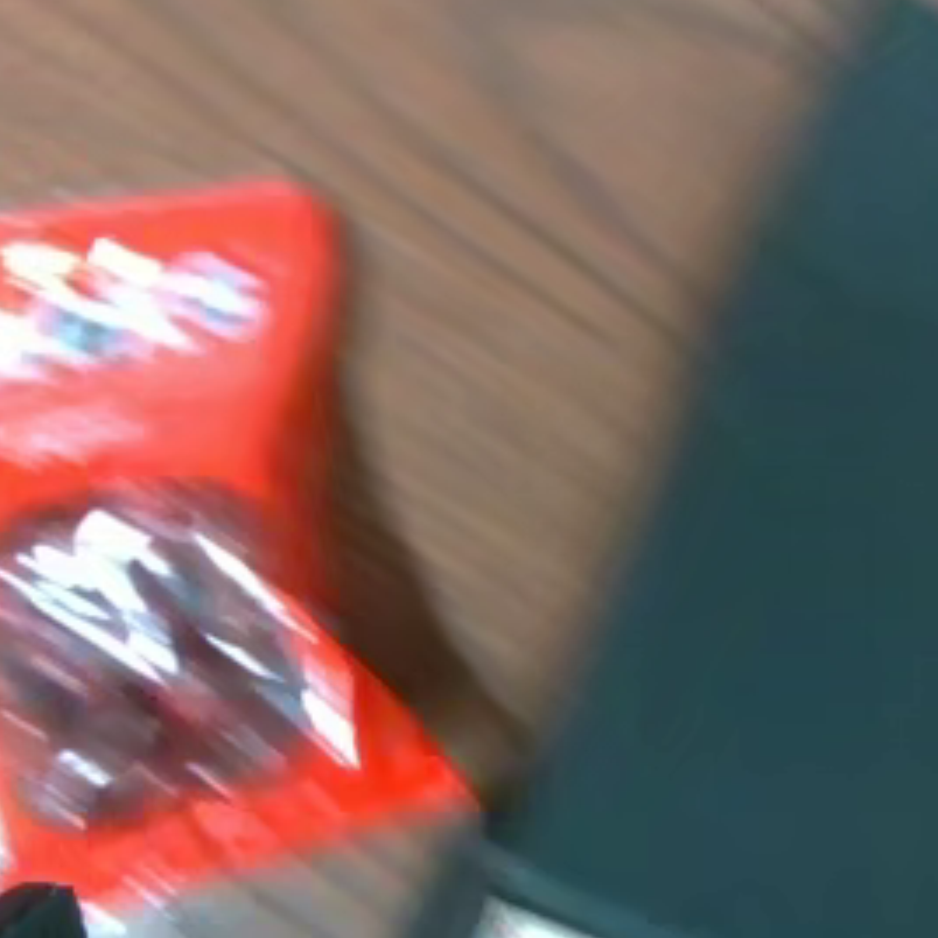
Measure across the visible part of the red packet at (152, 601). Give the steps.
Actual span ≈ 16.6 cm
Edge pixels: (60, 209), (217, 877)
Apparent span = √((217 − 60)² + (877 − 209)²) = 686 px
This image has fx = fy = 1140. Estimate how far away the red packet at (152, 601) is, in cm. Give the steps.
Depth = focal length × actual span ÷ apparent span = 1140 × 16.6 ÷ 686 = 27.6 cm
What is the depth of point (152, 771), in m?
0.251
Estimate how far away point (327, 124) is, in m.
0.291
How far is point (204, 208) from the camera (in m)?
0.282
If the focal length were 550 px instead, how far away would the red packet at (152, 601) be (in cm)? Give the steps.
Depth = focal length × actual span ÷ apparent span = 550 × 16.6 ÷ 686 = 13.3 cm
